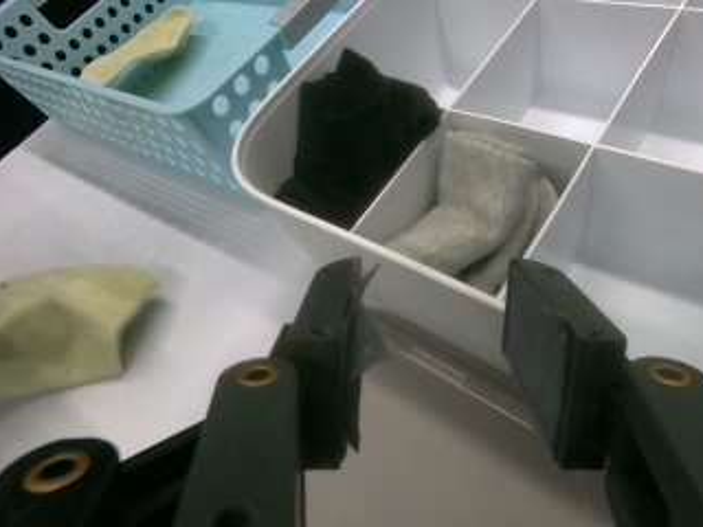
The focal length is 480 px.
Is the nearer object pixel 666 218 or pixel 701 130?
pixel 666 218

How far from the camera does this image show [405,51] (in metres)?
0.247

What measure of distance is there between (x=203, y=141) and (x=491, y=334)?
0.165m

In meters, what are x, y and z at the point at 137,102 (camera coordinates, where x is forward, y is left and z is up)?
(0.229, 0.098, 0.075)

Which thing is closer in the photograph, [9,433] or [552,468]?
[552,468]

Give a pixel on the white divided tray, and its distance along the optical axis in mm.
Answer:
(695,132), 205 mm

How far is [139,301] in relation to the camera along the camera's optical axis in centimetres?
26.1

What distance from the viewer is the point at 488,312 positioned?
0.119 metres

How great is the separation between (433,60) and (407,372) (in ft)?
0.579

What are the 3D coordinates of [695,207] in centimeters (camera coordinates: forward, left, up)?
(14.9, -11.4, 1.9)

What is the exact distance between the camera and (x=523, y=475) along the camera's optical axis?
159mm

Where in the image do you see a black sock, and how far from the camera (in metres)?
(354, 126), 0.175 metres

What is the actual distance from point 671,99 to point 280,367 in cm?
22.4

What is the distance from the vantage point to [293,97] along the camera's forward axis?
205mm

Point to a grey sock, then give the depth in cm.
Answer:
(475, 207), 17.2 cm

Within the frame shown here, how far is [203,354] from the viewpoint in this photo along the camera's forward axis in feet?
0.792

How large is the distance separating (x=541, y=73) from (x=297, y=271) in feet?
0.533

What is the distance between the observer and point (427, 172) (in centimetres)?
19.6

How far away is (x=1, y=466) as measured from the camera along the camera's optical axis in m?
0.249

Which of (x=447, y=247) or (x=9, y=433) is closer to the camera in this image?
(x=447, y=247)
